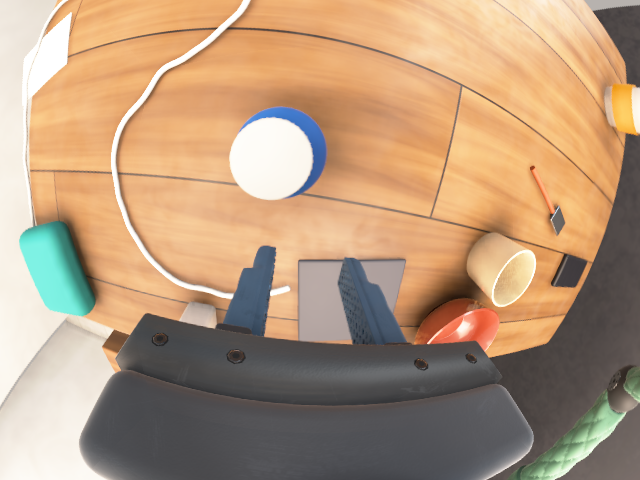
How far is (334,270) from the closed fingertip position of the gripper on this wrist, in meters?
0.088

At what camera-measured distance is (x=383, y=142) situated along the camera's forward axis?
19.6cm

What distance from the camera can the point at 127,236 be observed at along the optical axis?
0.208 meters

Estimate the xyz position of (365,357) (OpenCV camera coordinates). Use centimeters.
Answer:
(1.2, 3.2, 6.1)

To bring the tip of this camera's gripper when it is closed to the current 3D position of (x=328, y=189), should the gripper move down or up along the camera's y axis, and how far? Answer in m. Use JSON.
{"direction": "up", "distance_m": 0.060}

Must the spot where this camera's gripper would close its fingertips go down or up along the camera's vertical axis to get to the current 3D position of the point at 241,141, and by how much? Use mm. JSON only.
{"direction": "up", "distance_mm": 52}

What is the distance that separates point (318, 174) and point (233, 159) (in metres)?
0.054

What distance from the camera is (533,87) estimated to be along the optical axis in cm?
17.2

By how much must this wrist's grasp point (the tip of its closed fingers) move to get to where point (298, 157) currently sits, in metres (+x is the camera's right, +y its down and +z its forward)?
(0.000, -0.046, -0.065)

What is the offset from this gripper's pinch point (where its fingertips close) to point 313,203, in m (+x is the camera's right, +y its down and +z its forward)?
(0.002, -0.048, 0.062)

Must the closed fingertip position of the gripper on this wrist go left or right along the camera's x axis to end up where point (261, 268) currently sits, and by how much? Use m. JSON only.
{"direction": "left", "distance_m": 0.021}

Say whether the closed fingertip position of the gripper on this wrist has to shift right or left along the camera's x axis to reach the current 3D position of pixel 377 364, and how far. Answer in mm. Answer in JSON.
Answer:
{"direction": "right", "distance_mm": 23}

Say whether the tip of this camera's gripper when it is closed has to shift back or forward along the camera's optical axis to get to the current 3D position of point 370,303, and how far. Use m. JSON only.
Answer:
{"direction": "back", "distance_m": 0.044}

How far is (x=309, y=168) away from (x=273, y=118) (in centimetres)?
2.3

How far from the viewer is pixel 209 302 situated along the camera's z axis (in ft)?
0.810

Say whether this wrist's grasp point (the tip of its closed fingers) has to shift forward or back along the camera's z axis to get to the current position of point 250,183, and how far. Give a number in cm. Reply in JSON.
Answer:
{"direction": "back", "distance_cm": 6.3}

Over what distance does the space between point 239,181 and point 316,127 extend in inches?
2.17

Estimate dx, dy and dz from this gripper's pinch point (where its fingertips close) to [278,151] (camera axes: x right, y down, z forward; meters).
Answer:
(-0.008, -0.048, -0.066)

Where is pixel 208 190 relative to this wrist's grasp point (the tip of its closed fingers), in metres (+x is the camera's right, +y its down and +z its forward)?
(-0.092, -0.060, 0.049)

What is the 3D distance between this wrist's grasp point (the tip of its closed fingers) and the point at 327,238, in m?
0.079
